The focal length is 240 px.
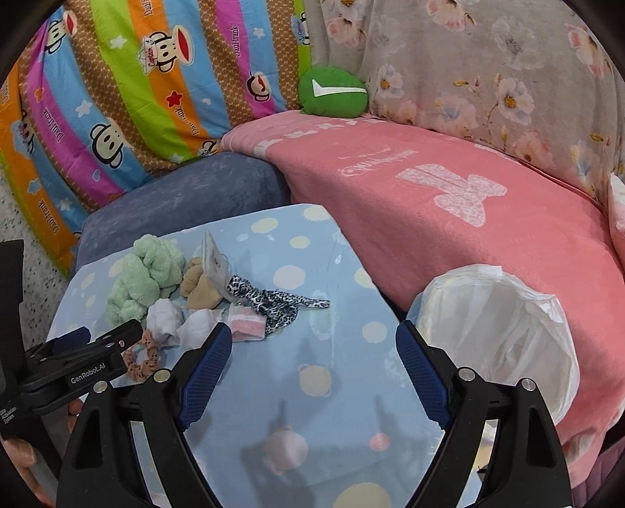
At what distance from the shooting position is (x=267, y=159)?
2.344ft

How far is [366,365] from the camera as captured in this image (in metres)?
0.234

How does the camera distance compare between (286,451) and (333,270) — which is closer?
(286,451)

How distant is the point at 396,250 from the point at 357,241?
0.349 ft

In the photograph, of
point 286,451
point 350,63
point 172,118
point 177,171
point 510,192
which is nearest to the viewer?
point 286,451

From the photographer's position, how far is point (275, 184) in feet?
2.426

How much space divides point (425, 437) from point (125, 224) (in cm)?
75.8

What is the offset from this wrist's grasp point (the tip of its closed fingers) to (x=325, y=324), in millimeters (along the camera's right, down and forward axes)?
(13, 36, 149)

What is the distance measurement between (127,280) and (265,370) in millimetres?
207

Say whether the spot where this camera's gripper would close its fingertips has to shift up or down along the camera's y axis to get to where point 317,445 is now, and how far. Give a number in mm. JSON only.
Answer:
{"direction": "down", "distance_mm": 131}

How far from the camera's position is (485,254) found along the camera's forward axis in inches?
11.96

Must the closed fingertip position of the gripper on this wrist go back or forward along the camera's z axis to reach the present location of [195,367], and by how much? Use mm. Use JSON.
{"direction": "back", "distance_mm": 51}

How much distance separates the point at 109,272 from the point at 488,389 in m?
0.587

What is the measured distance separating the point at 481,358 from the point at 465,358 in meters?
0.033

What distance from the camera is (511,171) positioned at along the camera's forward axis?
0.517 m

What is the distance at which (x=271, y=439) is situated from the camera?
181 mm

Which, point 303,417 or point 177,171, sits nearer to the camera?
point 303,417

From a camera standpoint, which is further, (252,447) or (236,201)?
(236,201)

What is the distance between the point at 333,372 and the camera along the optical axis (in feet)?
0.762

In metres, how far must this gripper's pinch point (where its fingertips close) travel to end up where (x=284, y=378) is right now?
0.134

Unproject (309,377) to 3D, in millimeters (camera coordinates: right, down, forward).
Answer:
(-4, 118, 229)

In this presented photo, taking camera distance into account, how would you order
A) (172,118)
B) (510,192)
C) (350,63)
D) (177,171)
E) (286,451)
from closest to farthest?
1. (286,451)
2. (510,192)
3. (172,118)
4. (177,171)
5. (350,63)

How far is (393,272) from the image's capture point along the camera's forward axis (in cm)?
47.9

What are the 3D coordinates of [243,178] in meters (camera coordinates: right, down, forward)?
(-0.213, -0.255, 0.681)

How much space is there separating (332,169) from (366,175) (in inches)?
3.46

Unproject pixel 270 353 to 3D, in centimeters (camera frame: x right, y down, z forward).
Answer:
(-4.8, 10.0, 25.2)

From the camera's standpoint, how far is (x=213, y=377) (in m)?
0.089
